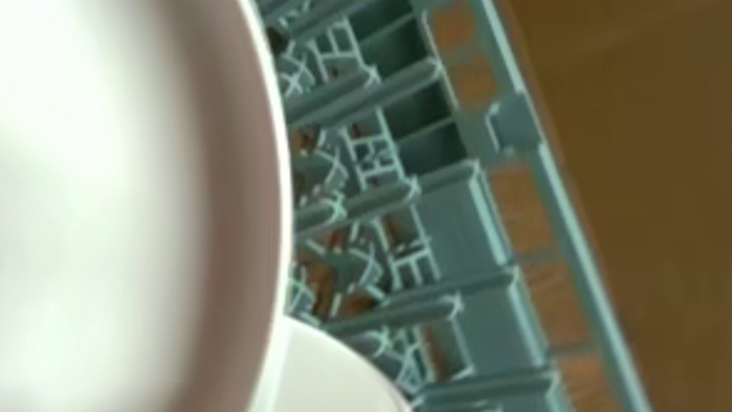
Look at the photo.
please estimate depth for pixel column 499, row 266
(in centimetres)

The camera is separated from pixel column 499, row 266 by 44.4 cm.

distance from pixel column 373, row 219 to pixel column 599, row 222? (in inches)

Pixel column 599, row 222 lies at a distance from pixel column 373, row 219 of about 11.2 in.

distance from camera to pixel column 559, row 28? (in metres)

Pixel column 559, row 28 appears at a camera distance of 0.664 m.

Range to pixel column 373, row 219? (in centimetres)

The estimated depth of pixel column 373, row 219 from the camera is 44.1 cm.

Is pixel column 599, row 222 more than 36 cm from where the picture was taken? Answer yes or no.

Yes

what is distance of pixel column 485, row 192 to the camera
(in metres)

Pixel column 485, row 192 has a depth from the camera of 0.447 m.

